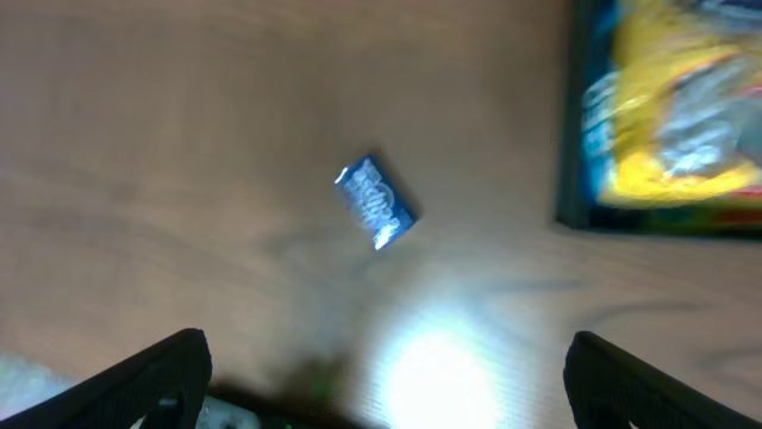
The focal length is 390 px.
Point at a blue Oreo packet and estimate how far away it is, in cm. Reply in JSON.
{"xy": [379, 207], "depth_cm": 34.3}
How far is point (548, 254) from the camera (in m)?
0.33
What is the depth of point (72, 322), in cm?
47.1
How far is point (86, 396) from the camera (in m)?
0.06
